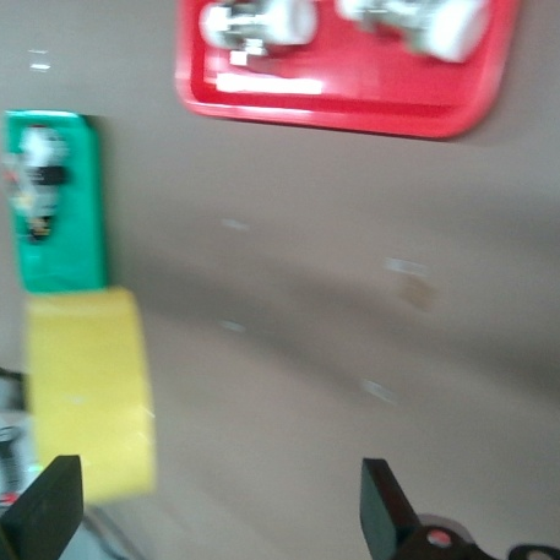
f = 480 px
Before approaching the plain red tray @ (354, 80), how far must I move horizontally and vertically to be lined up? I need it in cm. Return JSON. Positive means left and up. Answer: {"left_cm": -9.9, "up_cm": 22.0}
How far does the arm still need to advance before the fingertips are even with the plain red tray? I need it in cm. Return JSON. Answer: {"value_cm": 28.0}
